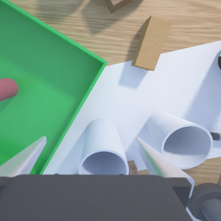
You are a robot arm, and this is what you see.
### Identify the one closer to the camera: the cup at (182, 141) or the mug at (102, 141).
The mug

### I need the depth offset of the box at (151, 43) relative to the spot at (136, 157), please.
-9.3 cm

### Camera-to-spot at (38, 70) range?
23.2 cm

